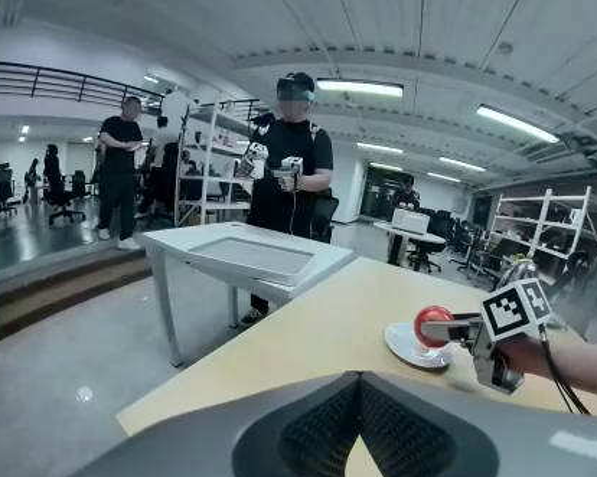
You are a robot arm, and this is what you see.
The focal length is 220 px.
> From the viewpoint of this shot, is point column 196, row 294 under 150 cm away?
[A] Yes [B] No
[B]
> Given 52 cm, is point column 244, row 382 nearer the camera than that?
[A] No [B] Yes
[B]
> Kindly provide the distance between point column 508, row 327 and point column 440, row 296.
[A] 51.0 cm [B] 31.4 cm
[A]
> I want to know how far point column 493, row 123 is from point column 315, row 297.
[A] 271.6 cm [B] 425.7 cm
[B]
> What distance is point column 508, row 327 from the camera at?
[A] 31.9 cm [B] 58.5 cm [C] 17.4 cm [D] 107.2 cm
[C]
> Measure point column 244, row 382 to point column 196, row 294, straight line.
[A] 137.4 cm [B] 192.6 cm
[B]
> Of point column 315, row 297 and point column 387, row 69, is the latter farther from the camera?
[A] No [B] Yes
[B]
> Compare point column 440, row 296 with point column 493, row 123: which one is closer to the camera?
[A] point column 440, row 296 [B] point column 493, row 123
[A]
